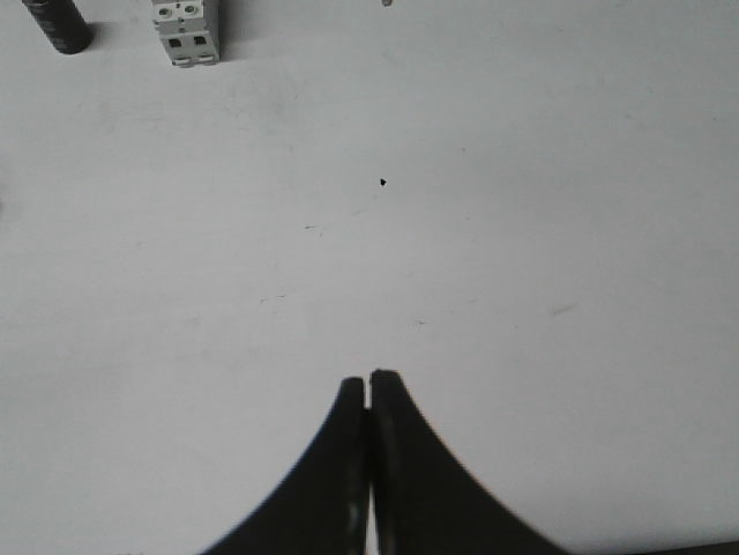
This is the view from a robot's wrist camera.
Query: How much is the distance from the surface at (539, 354) to the surface at (733, 250)?
Result: Approx. 139 millimeters
Query: How much is the distance from the surface at (710, 311) to the surface at (642, 516)?
Result: Approx. 124 millimeters
Query: How much is the distance from the surface at (424, 243) to the surface at (267, 104)?
Result: Approx. 156 millimeters
Query: Answer this for the image: the surface at (642, 516) closer to the camera than the surface at (555, 126)?
Result: Yep
Query: What depth does the camera see the surface at (733, 250) at?
Result: Approx. 346 millimeters
